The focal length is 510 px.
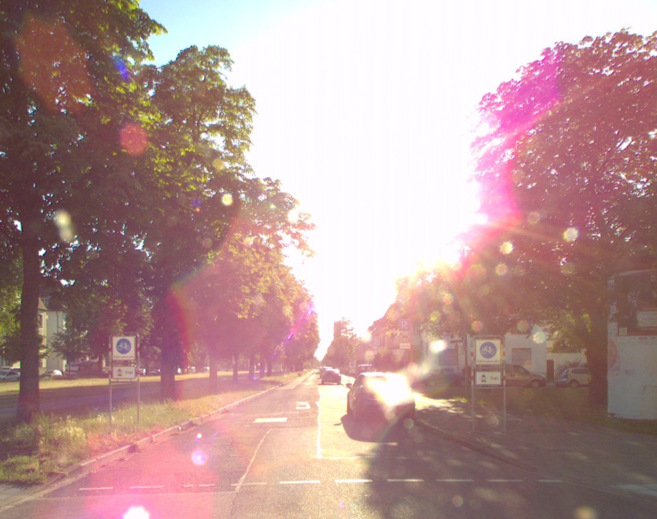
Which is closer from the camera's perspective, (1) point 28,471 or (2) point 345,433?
(1) point 28,471

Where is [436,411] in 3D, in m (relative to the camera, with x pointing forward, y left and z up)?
(18.16, -3.78, -5.35)

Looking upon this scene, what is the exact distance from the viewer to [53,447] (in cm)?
845

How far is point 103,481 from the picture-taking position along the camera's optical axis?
6939mm

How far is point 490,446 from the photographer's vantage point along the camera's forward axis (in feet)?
32.9

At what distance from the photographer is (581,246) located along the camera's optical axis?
16.0m

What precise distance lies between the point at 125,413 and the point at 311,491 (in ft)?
37.6

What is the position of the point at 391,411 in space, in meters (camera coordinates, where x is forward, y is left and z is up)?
(14.27, -1.73, -4.24)

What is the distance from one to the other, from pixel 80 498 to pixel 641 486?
7509 mm

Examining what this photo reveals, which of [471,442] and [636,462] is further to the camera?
[471,442]

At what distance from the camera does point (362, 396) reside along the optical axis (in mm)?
14475

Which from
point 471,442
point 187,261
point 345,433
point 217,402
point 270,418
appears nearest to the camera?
point 471,442

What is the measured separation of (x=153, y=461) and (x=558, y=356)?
49.1 m

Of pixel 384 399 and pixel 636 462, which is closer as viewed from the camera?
pixel 636 462

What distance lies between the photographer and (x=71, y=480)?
687 centimetres

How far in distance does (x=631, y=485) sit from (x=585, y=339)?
43.1ft

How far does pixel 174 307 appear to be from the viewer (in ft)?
74.7

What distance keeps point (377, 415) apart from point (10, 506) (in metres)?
10.4

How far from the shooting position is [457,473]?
302 inches

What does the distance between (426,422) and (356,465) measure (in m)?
7.32

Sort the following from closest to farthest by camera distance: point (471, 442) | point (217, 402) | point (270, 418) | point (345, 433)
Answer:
point (471, 442) → point (345, 433) → point (270, 418) → point (217, 402)

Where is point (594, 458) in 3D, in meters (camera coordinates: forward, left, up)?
(8.91, -4.51, -3.37)

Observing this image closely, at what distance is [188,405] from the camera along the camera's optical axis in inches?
789
